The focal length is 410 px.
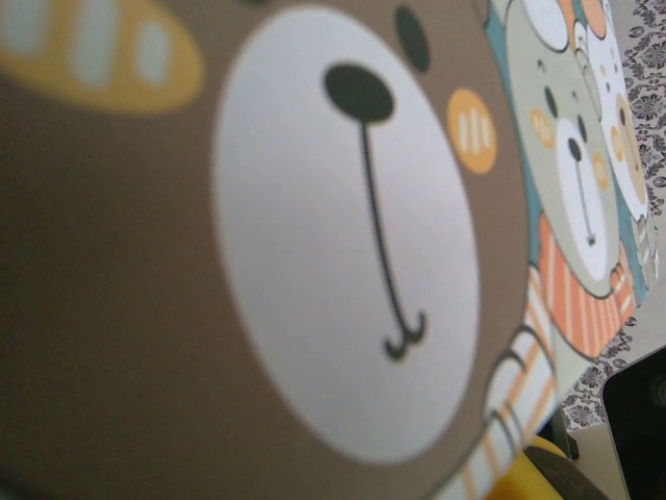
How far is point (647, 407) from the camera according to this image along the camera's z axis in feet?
0.365

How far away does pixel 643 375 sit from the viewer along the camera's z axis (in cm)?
11.5

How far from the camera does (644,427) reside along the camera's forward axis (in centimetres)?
11.2

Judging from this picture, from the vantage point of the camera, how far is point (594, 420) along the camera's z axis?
1.843 feet

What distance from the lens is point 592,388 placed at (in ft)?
1.842

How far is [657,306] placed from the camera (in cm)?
50.8

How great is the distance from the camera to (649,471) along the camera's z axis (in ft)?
0.362
